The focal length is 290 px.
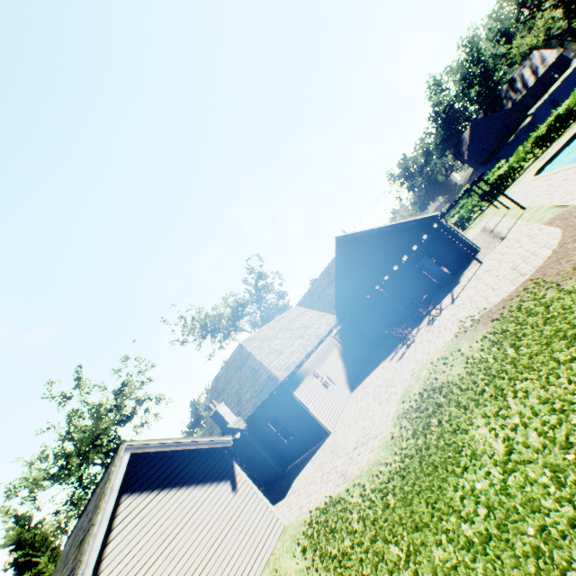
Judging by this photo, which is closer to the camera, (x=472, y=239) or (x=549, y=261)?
(x=549, y=261)

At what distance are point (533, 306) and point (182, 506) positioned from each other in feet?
38.5

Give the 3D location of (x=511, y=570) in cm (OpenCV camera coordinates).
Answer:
(267, 337, 344)

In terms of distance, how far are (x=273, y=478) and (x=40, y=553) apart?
3397 cm

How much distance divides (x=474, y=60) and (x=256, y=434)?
3551 inches

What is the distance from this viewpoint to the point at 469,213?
33.1 meters

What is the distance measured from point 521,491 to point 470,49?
3876 inches

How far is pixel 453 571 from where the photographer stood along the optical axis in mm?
3963

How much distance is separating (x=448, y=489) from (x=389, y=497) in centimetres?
177

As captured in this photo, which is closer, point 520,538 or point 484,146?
point 520,538

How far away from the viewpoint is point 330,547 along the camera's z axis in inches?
271

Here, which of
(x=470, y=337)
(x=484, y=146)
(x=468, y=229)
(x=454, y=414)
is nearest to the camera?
(x=454, y=414)

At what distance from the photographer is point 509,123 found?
186 ft

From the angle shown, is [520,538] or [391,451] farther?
[391,451]

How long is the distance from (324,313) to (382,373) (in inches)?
428

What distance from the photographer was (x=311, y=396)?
50.3ft

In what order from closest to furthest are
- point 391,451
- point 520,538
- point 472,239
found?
point 520,538, point 391,451, point 472,239

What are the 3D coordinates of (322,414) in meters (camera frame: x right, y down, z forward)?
(1.78, 6.51, 14.83)

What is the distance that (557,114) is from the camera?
2802 cm

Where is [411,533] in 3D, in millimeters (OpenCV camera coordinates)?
(2184, 4328, 5082)

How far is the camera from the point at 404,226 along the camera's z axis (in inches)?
760

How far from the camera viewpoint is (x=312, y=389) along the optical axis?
51.8 ft

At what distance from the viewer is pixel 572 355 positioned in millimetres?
5180
